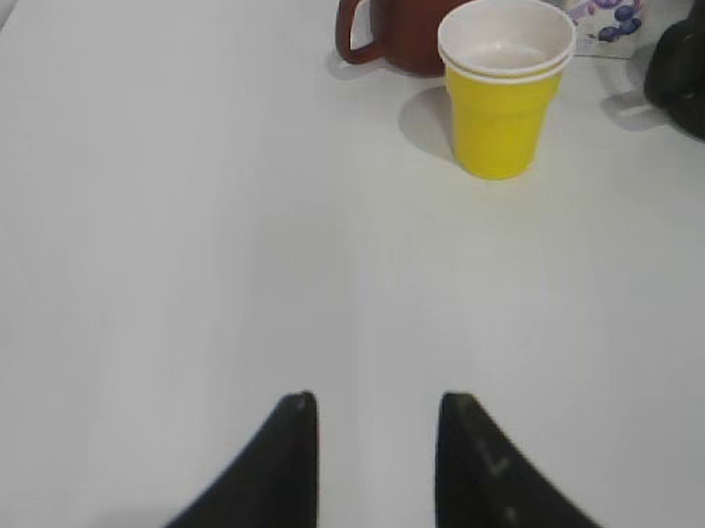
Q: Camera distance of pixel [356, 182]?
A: approx. 16.4 inches
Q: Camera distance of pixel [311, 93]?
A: approx. 18.7 inches
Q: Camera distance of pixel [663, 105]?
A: approx. 16.4 inches
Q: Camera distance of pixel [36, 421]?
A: approx. 12.8 inches
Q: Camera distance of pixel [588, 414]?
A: approx. 12.2 inches
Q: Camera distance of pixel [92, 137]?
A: approx. 18.0 inches
